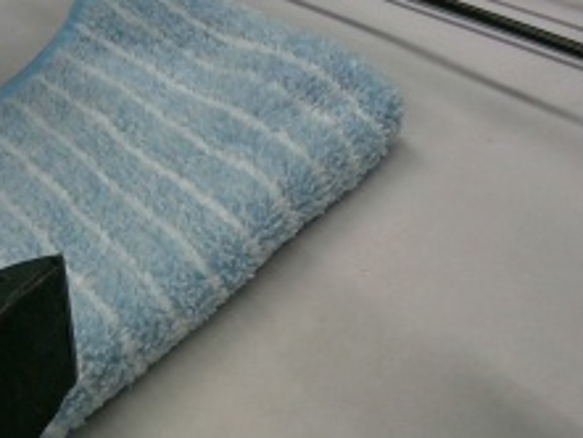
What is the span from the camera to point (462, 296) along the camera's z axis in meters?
0.151

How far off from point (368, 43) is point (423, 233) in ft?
0.307

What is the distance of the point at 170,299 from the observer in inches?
5.97

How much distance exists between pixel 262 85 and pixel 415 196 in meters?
0.060

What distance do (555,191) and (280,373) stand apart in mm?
94

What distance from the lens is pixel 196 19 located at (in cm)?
21.3

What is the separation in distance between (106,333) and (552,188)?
0.130 m

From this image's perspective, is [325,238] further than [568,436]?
Yes

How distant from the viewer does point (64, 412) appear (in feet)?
0.463

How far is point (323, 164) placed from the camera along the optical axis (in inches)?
6.58

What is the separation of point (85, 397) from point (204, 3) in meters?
0.144

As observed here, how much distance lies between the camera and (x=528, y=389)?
13.3cm

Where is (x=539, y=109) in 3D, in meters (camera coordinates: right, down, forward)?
(0.080, -0.035, 0.185)

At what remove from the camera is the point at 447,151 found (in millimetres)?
183

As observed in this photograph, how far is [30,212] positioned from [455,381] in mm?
136

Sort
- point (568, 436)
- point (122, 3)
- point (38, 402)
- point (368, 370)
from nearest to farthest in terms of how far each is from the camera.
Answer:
point (38, 402), point (568, 436), point (368, 370), point (122, 3)

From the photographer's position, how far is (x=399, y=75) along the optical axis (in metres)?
0.210

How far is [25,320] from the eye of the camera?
7.7cm

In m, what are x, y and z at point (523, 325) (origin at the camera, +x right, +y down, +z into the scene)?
(0.058, 0.027, 0.143)

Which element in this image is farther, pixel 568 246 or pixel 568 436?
pixel 568 246

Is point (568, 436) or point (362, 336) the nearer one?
point (568, 436)

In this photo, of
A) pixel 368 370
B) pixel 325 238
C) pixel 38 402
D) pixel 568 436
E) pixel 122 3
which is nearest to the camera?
pixel 38 402

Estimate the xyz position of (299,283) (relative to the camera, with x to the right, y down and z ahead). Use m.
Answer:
(0.002, 0.019, 0.166)
